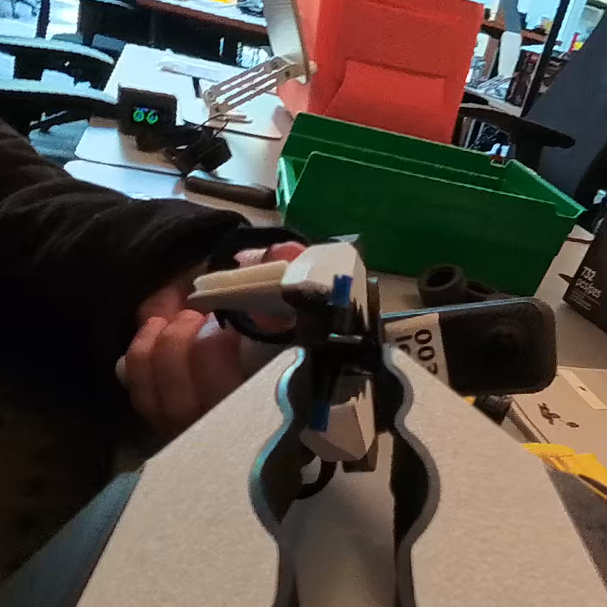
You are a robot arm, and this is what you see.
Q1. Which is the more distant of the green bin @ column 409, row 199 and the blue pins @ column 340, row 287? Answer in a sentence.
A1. Of the green bin @ column 409, row 199 and the blue pins @ column 340, row 287, the one farther from the camera is the green bin.

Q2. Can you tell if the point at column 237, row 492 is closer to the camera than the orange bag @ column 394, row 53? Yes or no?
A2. Yes.

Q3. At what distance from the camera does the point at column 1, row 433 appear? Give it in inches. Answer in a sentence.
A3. The camera sees the point at column 1, row 433 at a depth of 10.8 in.

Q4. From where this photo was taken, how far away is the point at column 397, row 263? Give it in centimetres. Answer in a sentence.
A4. In this image, the depth of the point at column 397, row 263 is roughly 62.3 cm.

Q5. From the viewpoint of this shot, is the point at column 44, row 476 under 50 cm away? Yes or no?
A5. Yes.

